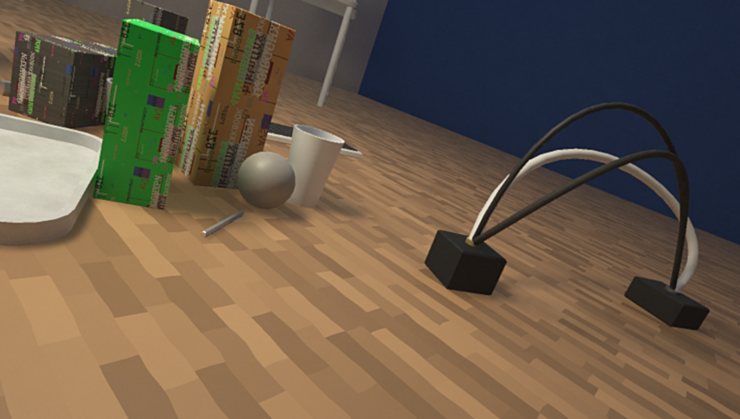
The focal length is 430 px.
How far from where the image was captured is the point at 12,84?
20.57 inches

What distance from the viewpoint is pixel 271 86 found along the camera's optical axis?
0.51 metres

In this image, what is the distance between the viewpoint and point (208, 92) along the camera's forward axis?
0.49m

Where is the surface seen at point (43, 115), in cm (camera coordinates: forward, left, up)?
(53.0, 40.1, 11.5)

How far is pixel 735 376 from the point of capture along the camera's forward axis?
1.705 ft

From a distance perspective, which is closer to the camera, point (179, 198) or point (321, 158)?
point (179, 198)

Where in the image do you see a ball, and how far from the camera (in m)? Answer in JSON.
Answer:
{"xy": [266, 180], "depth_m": 0.472}

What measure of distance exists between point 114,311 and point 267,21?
347mm

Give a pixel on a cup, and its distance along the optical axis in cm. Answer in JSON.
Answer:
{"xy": [311, 162], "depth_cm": 53.9}

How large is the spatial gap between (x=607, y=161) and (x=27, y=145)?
0.70 m

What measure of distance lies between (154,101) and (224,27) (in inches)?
5.46

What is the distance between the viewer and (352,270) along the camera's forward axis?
17.14 inches

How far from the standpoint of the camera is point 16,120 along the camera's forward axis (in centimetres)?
46.3

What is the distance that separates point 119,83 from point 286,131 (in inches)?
23.33

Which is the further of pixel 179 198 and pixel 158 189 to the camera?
pixel 179 198

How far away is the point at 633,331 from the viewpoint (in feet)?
1.80

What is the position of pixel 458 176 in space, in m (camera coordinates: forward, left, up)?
(1.327, -0.272, 0.101)

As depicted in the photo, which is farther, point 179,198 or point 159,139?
point 179,198

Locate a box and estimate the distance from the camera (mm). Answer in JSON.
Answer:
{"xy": [145, 114], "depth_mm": 380}

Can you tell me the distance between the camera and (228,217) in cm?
43.8
